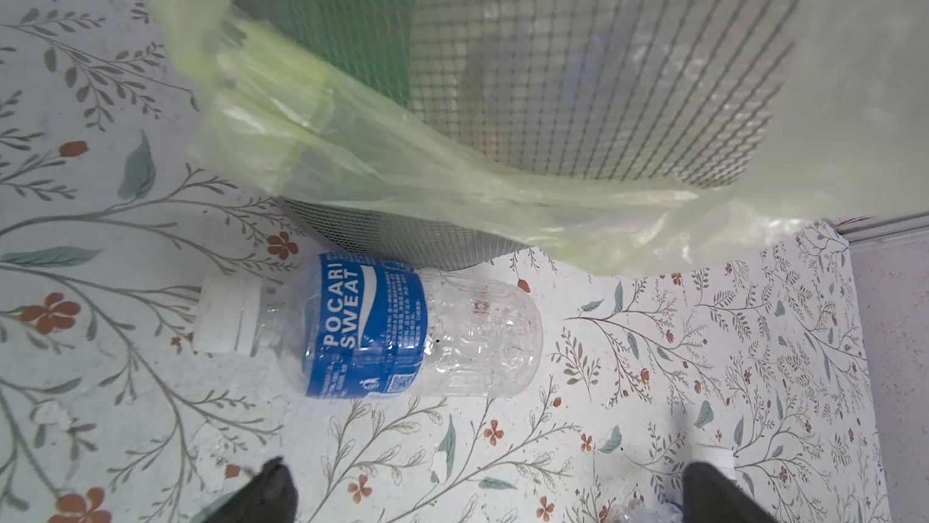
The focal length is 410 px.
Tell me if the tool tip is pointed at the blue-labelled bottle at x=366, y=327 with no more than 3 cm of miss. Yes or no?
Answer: No.
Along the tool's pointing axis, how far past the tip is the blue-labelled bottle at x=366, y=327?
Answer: Approximately 3.0 in.
